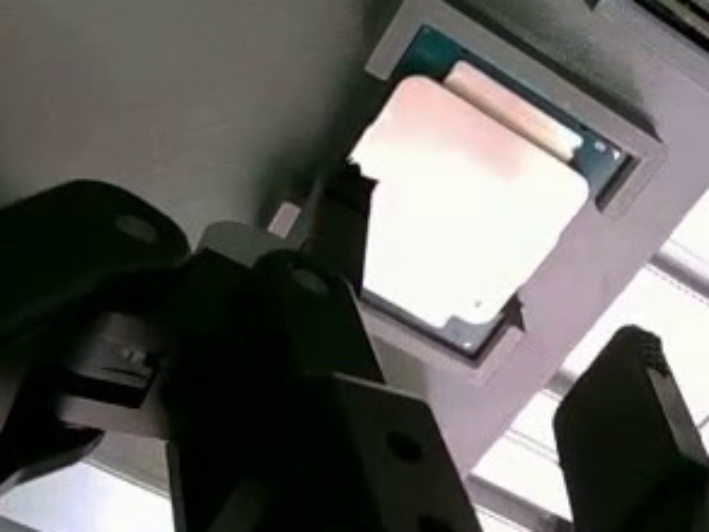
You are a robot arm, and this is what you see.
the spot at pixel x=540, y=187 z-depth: 184 millimetres
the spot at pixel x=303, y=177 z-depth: 201 millimetres
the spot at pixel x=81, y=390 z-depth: 113 millimetres
